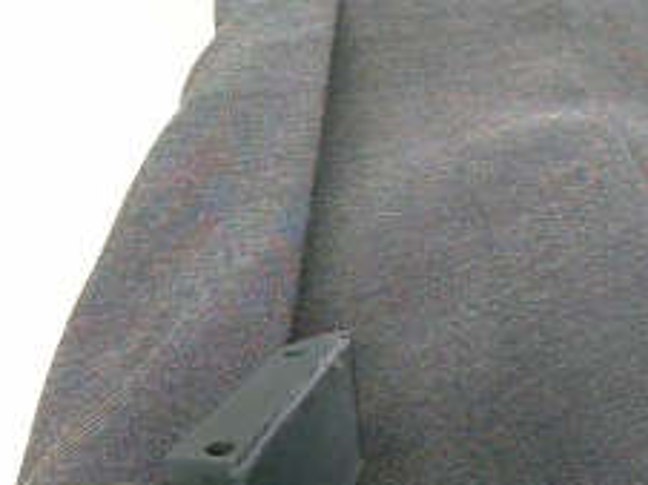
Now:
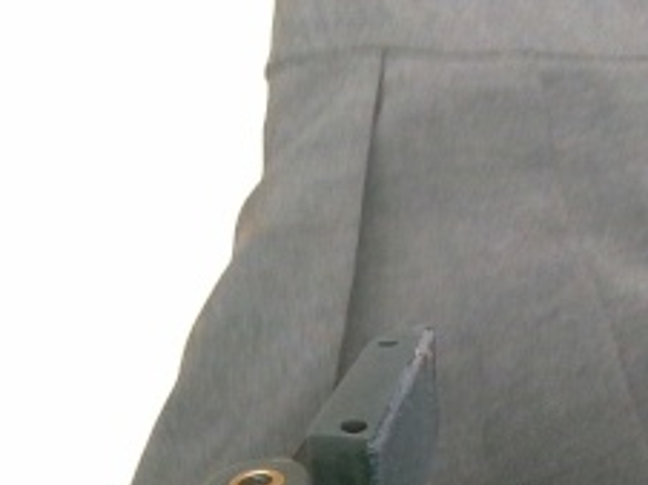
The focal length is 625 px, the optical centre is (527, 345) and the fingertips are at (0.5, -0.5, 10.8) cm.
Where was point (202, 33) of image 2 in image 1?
out of view
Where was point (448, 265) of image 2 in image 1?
[442, 136]
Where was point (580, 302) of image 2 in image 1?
[610, 162]
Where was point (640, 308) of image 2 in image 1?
out of view
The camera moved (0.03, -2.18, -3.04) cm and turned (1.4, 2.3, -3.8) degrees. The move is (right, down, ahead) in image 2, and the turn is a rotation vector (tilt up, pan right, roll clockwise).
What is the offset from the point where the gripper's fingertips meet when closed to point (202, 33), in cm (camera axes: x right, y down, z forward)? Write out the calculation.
Same point in image 1: out of view, so can't triangulate
Estimated depth ≈ 20.0 cm
Right of the camera ≈ -10.5 cm
Down from the camera ≈ -10.1 cm
Offset = (right, down, depth) - fingertips = (-10.5, -10.1, 20.0) - (0.5, -0.5, 10.8) = (-11.0, -9.6, 9.2) cm
Would the fingertips close on that exact spot? no
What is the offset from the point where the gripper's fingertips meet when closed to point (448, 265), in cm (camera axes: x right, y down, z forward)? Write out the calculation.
Same point in image 1: (442, 136)
Lens distortion: small
Without the rotation = (442, 136) rotated by (-1.4, -2.3, 3.8) degrees = (431, 146)
Shift in y = 146 - 265 = -119 px
Pixels from centre = 146 - 345 = -199 px
Depth = (focal length * move down - pixels from centre * move ahead) / shift = (625 * (-2.18) - (-199) * (-3.04)) / (-119) = (-1362.5 - 604.96) / (-119) = -1967.46 / (-119) = 16.5 cm
Right of the camera = (x - centre x) * depth / focal length = (448 - 527) * 16.5 / 625 = -2.1 cm
Down from the camera = (y - centre y) * depth / focal length = (265 - 345) * 16.5 / 625 = -2.1 cm
Offset = (right, down, depth) - fingertips = (-2.1, -2.1, 16.5) - (0.5, -0.5, 10.8) = (-2.6, -1.6, 5.7) cm
Would the fingertips close on that exact spot? no
